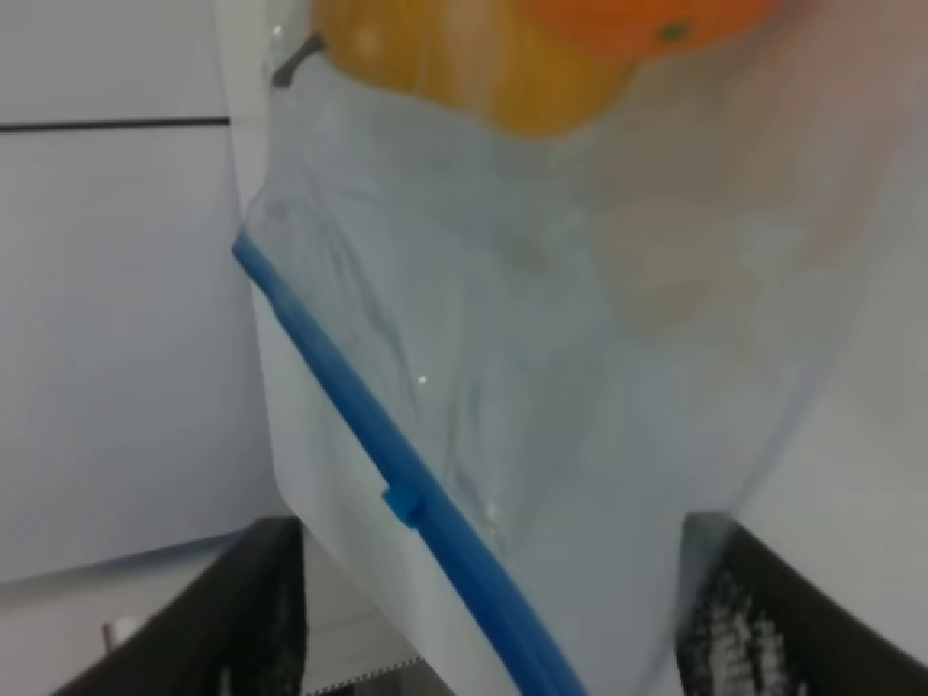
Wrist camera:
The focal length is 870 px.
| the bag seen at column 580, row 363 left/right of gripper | Right |
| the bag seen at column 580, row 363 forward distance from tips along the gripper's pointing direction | 16.1 cm |
